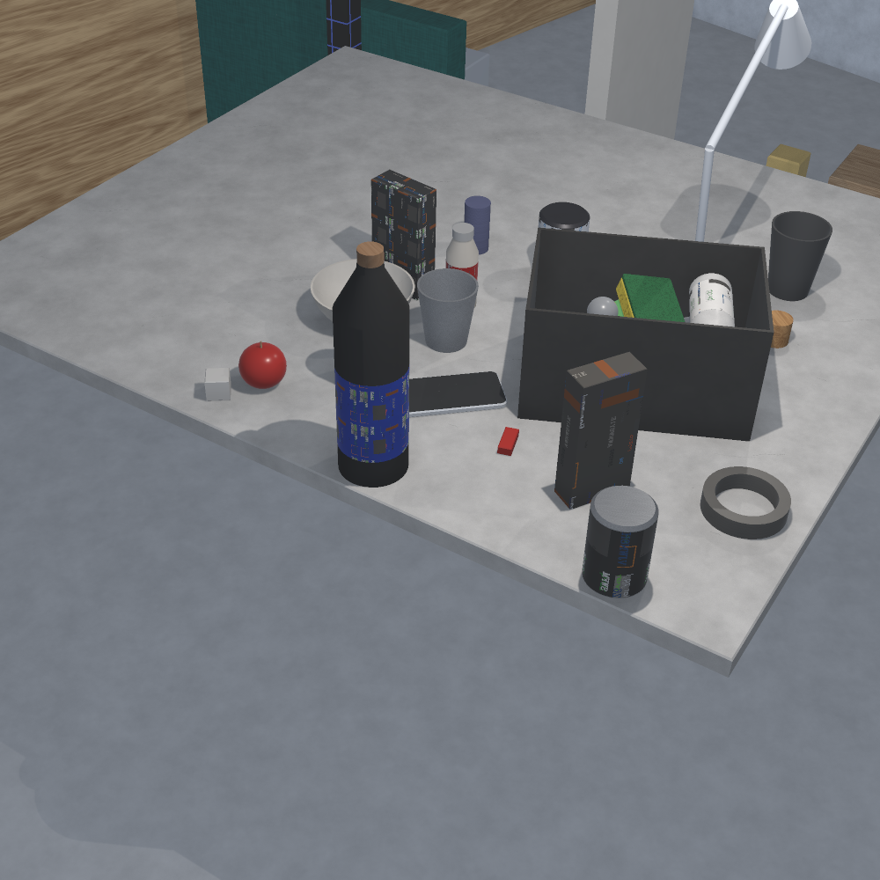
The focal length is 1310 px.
Which sits closer to the camera, the box at (598, 428) or pixel (623, 221), in this frame?
Answer: The box at (598, 428).
Identify the one closer to the camera: pixel (605, 560) or the phone at (456, 393).
Answer: Pixel (605, 560).
Along the viewing direction, how far away is pixel (463, 642)?
Answer: 251 cm.
Of pixel (783, 512) and pixel (325, 351), which one is farther from the camera?
Answer: Pixel (325, 351).
